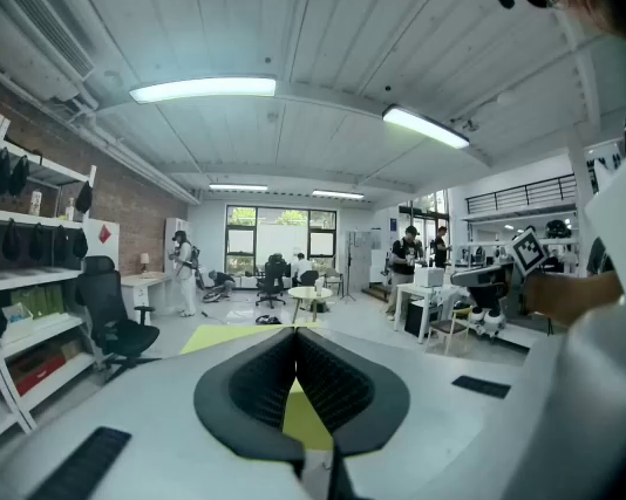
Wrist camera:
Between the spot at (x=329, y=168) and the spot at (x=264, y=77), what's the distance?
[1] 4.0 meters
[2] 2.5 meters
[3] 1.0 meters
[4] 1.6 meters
[1] 4.0 meters
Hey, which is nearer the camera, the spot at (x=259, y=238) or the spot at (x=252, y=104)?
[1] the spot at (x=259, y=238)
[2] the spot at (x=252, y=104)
[2] the spot at (x=252, y=104)
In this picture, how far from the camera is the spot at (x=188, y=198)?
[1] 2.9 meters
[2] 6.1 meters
[2] 6.1 meters
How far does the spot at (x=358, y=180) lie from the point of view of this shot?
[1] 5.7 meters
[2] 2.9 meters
[1] 5.7 meters
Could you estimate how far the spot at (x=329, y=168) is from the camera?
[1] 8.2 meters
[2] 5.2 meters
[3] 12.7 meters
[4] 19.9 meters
[2] 5.2 meters
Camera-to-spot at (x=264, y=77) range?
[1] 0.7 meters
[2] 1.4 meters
[2] 1.4 meters
